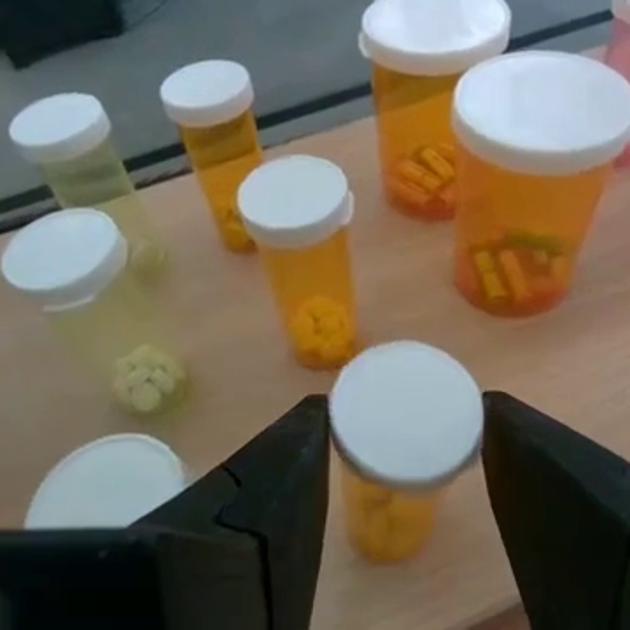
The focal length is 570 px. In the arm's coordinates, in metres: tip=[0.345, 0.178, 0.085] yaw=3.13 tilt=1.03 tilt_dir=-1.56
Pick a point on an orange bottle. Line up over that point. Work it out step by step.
Orange bottle: pixel (396, 459)
Going straight down, the gripper lands at: (404, 419)
Error right in the picture ≈ -0.003 m
Error up in the picture ≈ -0.015 m
Picture right, in the arm's axes = (cos(yaw), sin(yaw)) = (cos(3.13), sin(3.13)) = (-1.000, 0.012)
Picture up, in the arm's axes = (-sin(yaw), cos(yaw)) = (-0.012, -1.000)
Move = error right * picture right + error up * picture up = -0.003 * (-1.000, 0.012) + (-0.015) * (-0.012, -1.000) = (0.003, 0.015) m
Target = tip + move = (0.345, 0.178) + (0.003, 0.015) = (0.348, 0.193) m
Length of the move = sqrt(0.003^2 + 0.015^2) = 0.015 m
Lined up to begin with (within 0.02 m)? 0.015 < 0.02, so yes
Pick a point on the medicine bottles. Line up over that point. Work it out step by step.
Medicine bottles: pixel (310, 263)
Going straight down, the gripper lands at: (404, 419)
Error right in the picture ≈ -0.021 m
Error up in the picture ≈ 0.046 m
Picture right, in the arm's axes = (cos(yaw), sin(yaw)) = (cos(3.13), sin(3.13)) = (-1.000, 0.012)
Picture up, in the arm's axes = (-sin(yaw), cos(yaw)) = (-0.012, -1.000)
Move = error right * picture right + error up * picture up = -0.021 * (-1.000, 0.012) + 0.046 * (-0.012, -1.000) = (0.020, -0.046) m
Target = tip + move = (0.345, 0.178) + (0.020, -0.046) = (0.365, 0.132) m
Length of the move = sqrt(0.020^2 + (-0.046)^2) = 0.050 m
Lined up to begin with (within 0.02 m)? 0.050 >= 0.02, so no
